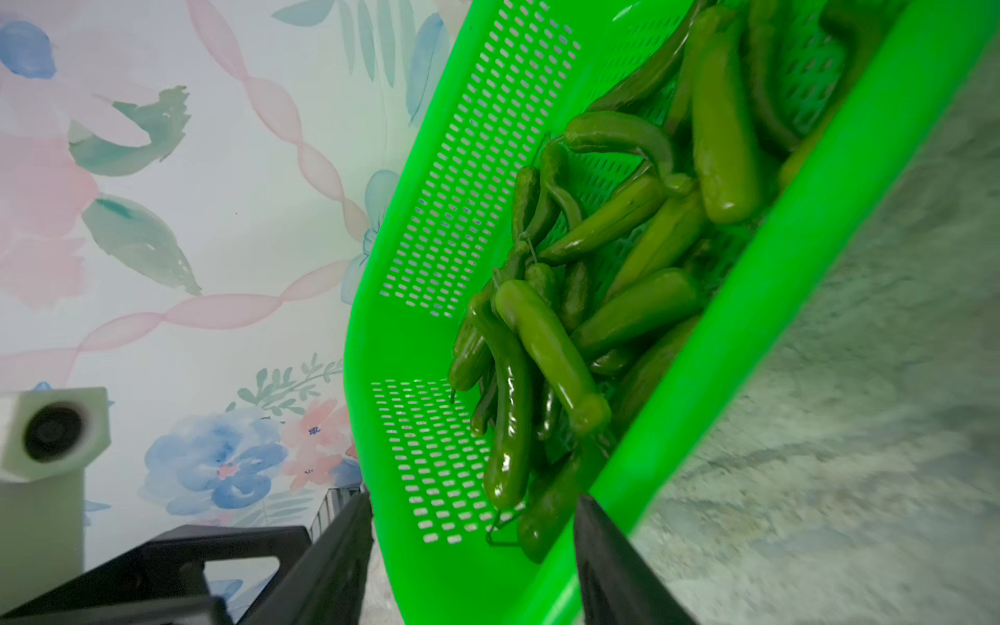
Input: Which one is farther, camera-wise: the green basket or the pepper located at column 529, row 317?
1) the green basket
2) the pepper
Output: 1)
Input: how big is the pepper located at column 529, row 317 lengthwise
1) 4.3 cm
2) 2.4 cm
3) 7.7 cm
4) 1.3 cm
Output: 3)
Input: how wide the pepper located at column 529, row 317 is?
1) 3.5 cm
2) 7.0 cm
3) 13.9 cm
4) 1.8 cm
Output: 4)
